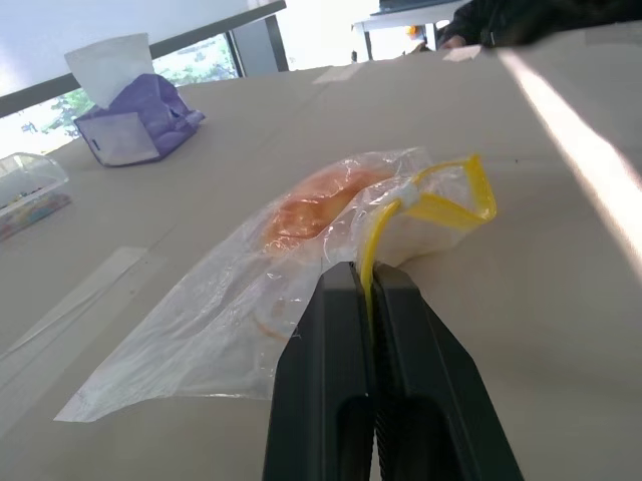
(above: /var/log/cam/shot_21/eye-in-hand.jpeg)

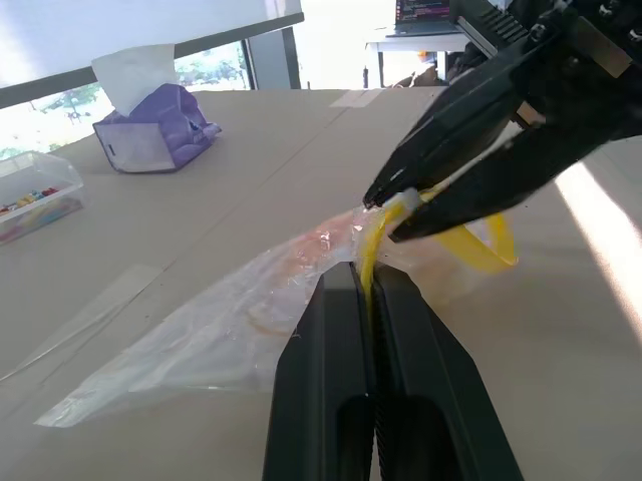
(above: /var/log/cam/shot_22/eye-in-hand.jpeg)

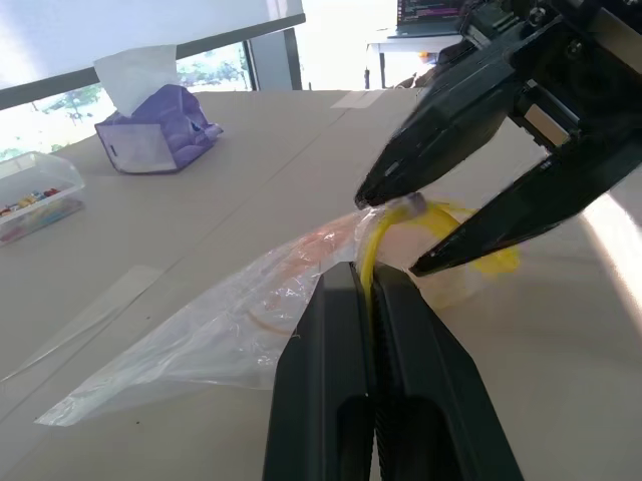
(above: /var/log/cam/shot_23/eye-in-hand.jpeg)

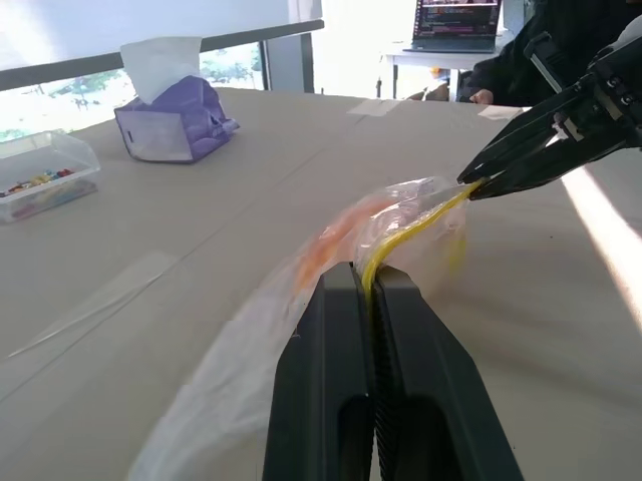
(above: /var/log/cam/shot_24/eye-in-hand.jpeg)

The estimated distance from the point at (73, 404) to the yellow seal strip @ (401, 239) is 7.1 inches.
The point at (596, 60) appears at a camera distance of 7.8 inches.
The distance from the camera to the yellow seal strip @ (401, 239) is 4.0 inches.
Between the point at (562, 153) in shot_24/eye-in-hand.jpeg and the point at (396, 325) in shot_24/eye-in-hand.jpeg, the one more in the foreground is the point at (396, 325) in shot_24/eye-in-hand.jpeg.
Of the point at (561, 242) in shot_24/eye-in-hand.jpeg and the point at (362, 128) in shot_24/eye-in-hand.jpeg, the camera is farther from the point at (362, 128) in shot_24/eye-in-hand.jpeg.
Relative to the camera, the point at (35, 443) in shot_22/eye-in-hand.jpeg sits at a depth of 7.2 inches.
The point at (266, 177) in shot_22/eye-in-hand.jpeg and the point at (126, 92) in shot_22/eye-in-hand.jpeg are 7.4 inches apart.
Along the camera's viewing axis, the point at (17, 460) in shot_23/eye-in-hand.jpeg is 7.0 inches out.
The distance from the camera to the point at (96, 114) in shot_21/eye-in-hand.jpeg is 16.9 inches.
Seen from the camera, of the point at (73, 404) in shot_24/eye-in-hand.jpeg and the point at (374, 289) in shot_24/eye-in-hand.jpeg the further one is the point at (73, 404) in shot_24/eye-in-hand.jpeg.
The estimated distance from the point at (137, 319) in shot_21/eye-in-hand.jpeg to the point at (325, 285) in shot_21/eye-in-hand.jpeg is 7.1 inches.
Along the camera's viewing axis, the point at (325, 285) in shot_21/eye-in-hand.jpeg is 3.1 inches out.
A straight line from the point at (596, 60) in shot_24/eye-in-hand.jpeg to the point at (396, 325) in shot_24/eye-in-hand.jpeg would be 8.3 inches long.
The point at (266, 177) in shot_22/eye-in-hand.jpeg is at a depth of 15.7 inches.
